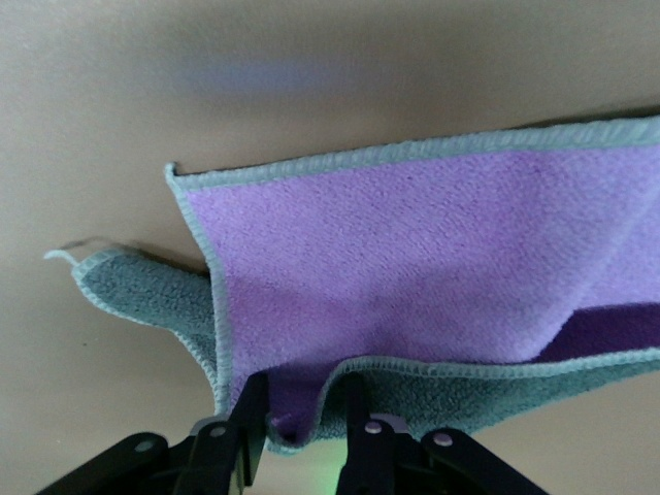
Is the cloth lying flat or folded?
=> Loosely folded and rumpled
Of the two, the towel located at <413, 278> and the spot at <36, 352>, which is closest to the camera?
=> The towel located at <413, 278>
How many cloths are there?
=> There is one cloth.
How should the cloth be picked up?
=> Pinch an edge or corner firmly between the fingers and lift it slowly.
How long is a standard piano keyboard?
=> About 1.2 metres
